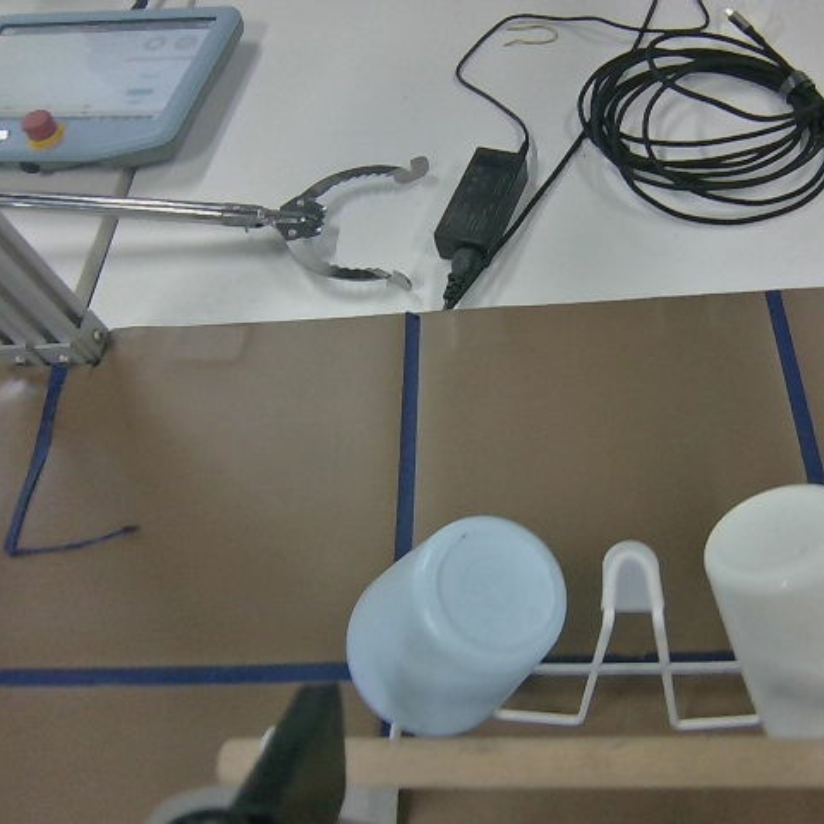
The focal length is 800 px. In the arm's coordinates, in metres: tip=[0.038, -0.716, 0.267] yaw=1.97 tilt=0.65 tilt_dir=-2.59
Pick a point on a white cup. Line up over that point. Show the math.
White cup: at (448, 630)
Where the gripper would land: (607, 769)
Error right in the picture ≈ -0.056 m
Error up in the picture ≈ 0.048 m
Picture right, in the arm's axes = (cos(yaw), sin(yaw)) = (cos(1.97), sin(1.97)) = (-0.389, 0.921)
Picture up, in the arm's axes = (-sin(yaw), cos(yaw)) = (-0.921, -0.389)
Move = error right × picture right + error up × picture up = -0.056 × (-0.389, 0.921) + 0.048 × (-0.921, -0.389) = (-0.022, -0.070) m
Goal = tip + move = (0.038, -0.716) + (-0.022, -0.070) = (0.016, -0.786) m
Distance to move = √((-0.022)² + (-0.070)²) = 0.073 m
Already lined up (within 0.02 m)? 0.073 ≥ 0.02, so no
